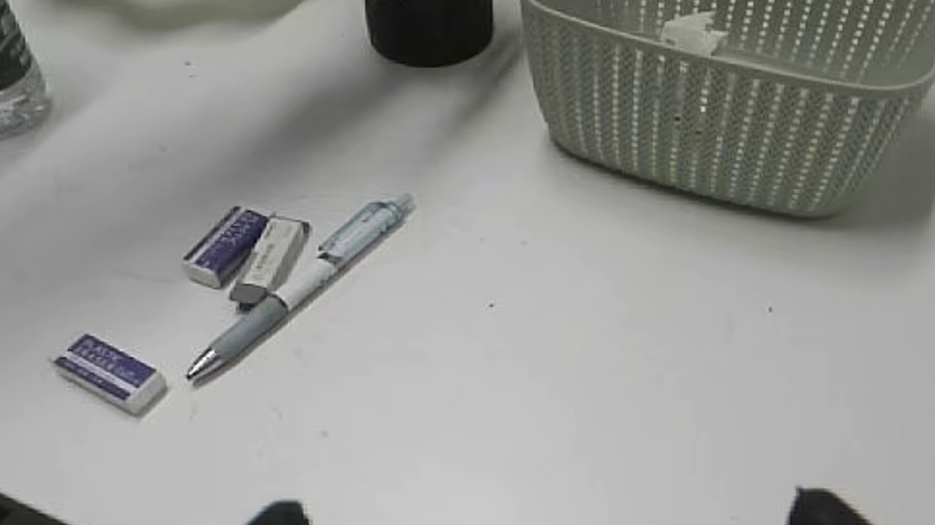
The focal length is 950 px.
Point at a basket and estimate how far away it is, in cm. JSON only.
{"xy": [777, 122], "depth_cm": 43.3}
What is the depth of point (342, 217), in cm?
48.3
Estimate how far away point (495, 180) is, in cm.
50.2
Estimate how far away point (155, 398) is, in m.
0.411
